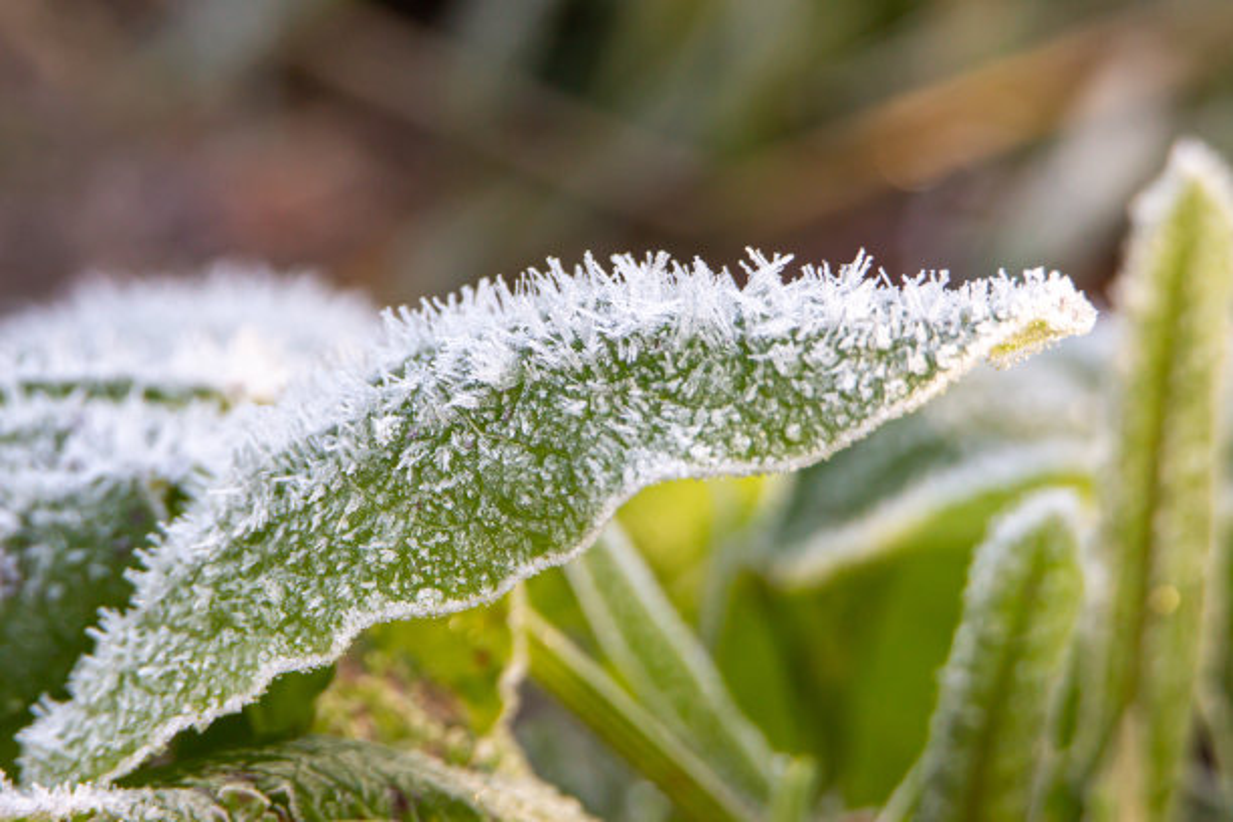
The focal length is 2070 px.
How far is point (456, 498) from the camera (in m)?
0.11
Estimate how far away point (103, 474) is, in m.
0.14
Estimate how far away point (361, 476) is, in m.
0.11
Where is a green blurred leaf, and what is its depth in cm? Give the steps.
Location: (669, 665)
Edge pixels: (587, 553), (768, 802)
Apparent size = √((768 - 587)² + (802 - 553)²) = 308 px
Actual size ≈ 2.3 cm
Depth = focal length · actual size / apparent size = 2070 · 2.3 / 308 = 15.5 cm
